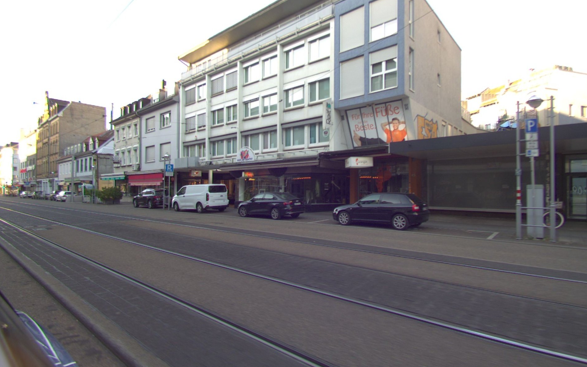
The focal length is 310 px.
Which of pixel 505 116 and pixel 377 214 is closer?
pixel 377 214

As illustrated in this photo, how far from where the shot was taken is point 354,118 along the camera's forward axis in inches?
752

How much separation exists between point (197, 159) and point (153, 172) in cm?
595

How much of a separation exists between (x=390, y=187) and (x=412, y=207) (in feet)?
43.0

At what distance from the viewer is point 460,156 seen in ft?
54.5

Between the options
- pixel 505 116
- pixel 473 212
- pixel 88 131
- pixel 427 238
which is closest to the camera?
pixel 427 238

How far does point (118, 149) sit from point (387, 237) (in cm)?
4135

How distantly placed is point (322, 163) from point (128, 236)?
11.4 metres

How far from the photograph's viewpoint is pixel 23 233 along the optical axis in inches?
403

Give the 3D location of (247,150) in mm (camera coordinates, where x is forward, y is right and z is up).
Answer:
(22326, -3369, 2290)

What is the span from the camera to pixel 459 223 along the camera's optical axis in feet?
46.0

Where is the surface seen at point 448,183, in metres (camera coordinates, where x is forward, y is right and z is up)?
(17.15, 8.53, -0.01)

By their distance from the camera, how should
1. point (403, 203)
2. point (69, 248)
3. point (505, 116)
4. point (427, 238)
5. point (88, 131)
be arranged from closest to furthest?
point (69, 248) → point (427, 238) → point (403, 203) → point (505, 116) → point (88, 131)

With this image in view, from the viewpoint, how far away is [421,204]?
12.0 meters

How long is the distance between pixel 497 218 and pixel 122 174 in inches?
1443

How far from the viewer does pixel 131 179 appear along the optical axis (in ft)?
114

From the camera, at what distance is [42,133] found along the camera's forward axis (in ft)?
237

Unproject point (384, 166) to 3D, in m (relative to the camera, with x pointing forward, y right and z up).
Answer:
(22.44, 6.58, 1.19)

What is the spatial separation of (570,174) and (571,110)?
31.4 meters

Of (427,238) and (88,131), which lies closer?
(427,238)

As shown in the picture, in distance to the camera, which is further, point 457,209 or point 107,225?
point 457,209

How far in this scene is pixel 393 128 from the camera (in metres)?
17.8

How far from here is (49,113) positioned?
223ft
